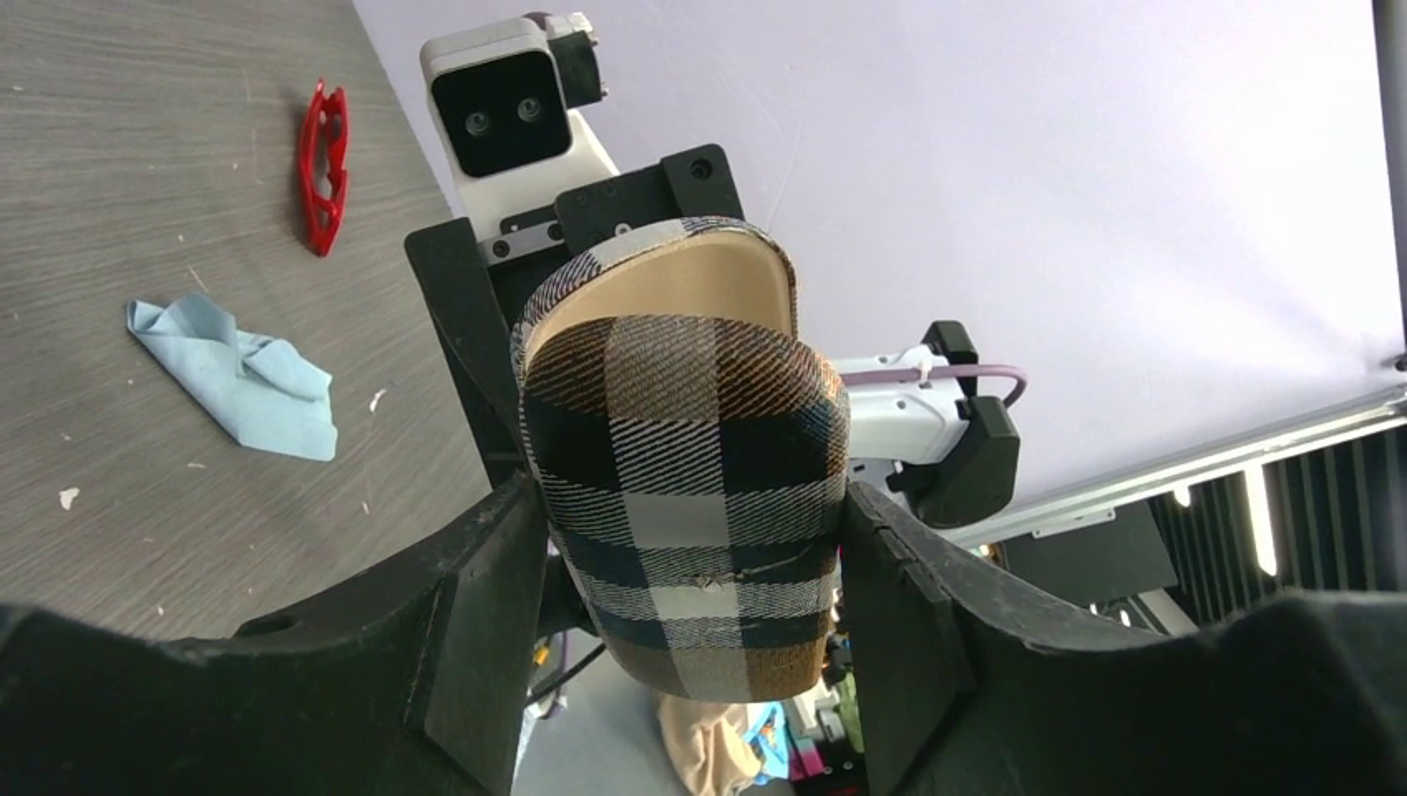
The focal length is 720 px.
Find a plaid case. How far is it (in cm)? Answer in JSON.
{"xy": [686, 410], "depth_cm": 11.4}
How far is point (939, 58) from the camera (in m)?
0.715
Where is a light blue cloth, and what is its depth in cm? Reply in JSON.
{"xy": [241, 372], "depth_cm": 40.3}
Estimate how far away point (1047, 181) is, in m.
0.751
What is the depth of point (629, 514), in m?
0.126
